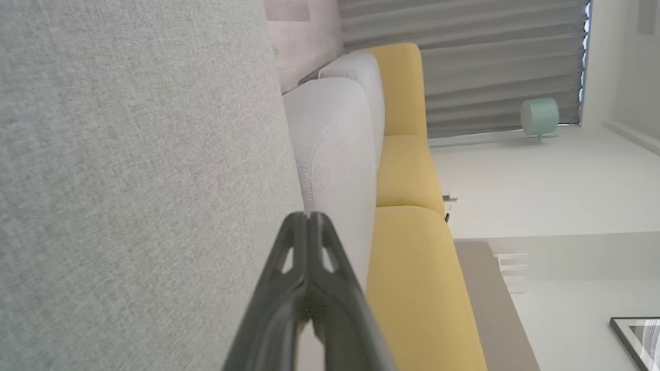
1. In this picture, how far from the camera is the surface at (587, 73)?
130 inches
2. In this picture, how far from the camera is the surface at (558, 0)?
124 inches
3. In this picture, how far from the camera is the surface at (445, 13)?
130 inches
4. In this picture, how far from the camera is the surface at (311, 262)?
3 inches
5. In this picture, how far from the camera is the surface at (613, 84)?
130 inches
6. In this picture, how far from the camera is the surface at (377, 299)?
46 inches
